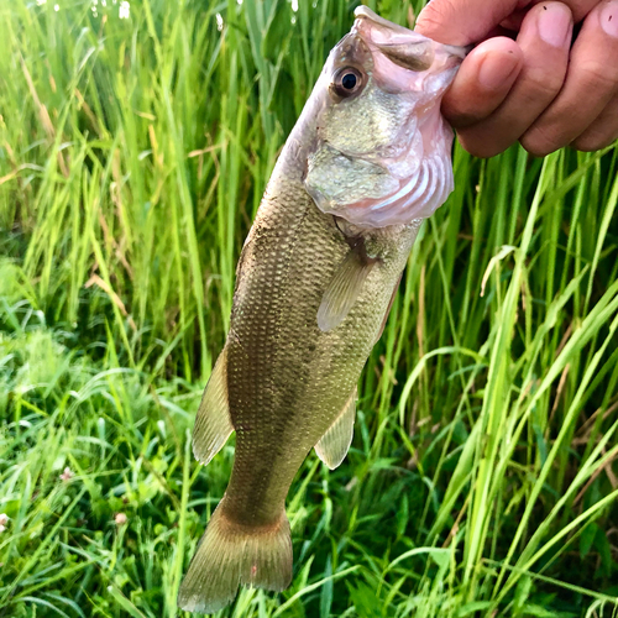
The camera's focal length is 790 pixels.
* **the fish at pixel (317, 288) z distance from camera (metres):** 0.275
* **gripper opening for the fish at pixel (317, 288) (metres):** 0.055
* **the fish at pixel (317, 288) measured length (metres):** 0.215
